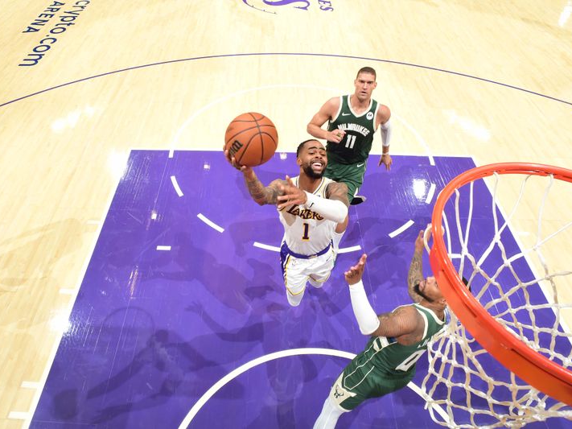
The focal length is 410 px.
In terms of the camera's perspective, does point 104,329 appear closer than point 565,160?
Yes

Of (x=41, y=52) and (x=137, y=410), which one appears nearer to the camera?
(x=137, y=410)

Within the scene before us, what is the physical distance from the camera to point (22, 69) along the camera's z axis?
7996 millimetres

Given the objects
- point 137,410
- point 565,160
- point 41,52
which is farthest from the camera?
point 41,52

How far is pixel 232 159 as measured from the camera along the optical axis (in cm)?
315

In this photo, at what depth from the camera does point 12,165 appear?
606 cm

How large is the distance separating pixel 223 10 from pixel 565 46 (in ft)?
27.5

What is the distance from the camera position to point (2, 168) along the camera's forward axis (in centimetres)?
599

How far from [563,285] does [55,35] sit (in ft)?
34.8

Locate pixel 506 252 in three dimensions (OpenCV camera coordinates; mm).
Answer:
(2785, 477, 5121)

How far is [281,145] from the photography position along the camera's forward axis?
655 centimetres

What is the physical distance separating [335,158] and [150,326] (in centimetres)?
274

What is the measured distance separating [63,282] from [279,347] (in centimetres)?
260

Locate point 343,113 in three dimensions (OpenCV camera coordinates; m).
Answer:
(0.65, -1.13, 4.55)

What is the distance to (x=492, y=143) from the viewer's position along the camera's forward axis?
6814 mm

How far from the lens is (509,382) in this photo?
13.1ft

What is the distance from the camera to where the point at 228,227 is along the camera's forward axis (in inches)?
208

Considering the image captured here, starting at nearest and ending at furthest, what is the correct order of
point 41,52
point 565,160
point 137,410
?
point 137,410
point 565,160
point 41,52

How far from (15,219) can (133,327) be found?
2.47 m

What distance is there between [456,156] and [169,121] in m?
4.78

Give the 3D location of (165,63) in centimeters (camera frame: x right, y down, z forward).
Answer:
(-248, -309, 834)

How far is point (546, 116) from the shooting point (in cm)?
749

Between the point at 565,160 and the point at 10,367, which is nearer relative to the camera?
the point at 10,367
